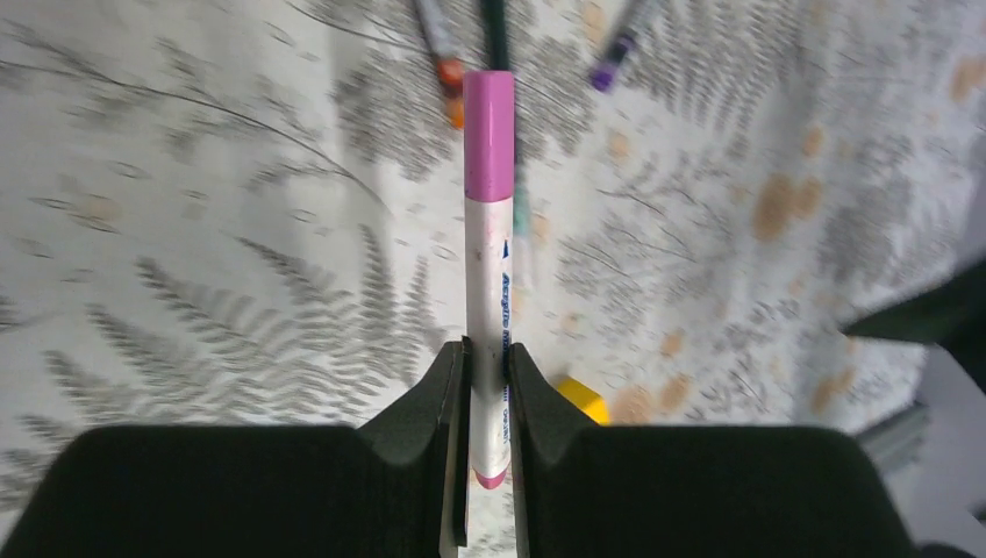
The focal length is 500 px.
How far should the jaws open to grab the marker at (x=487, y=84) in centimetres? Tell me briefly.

I'd estimate 1.1 centimetres.

